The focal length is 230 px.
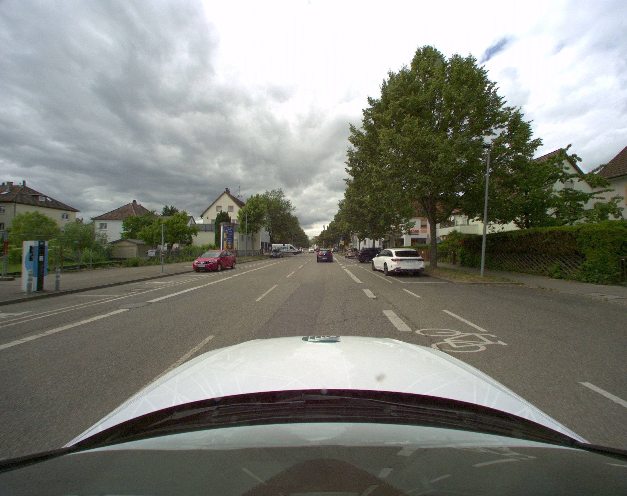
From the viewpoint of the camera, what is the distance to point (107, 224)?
42228 millimetres

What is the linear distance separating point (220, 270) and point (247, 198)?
754 inches

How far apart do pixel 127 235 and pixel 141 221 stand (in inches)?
107

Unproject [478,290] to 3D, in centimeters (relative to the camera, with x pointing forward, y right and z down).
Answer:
(824, 564, 151)

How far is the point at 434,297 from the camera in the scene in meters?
7.00

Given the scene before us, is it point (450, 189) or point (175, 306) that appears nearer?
point (175, 306)

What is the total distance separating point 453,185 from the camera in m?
13.1

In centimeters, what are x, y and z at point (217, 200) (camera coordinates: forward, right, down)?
(4138, -1768, -798)

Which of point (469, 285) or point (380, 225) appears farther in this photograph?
point (380, 225)

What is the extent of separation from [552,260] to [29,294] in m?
20.1

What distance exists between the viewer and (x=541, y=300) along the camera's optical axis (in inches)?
258

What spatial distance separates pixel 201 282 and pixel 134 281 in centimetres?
347

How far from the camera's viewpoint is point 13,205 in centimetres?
3971

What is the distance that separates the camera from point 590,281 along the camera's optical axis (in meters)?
8.76

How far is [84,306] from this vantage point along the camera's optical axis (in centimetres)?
644

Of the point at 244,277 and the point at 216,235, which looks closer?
the point at 244,277

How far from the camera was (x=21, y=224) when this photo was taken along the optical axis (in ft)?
104

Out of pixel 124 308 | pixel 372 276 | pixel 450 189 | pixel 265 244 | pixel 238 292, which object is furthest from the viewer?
pixel 265 244

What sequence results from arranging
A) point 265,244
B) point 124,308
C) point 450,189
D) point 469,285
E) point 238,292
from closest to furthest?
point 124,308, point 238,292, point 469,285, point 450,189, point 265,244

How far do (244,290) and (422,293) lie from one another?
6.19 m

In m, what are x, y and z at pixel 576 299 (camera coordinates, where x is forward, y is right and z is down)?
(6.64, 7.32, 1.47)

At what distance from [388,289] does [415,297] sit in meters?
1.57

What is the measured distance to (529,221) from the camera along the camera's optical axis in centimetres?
1286
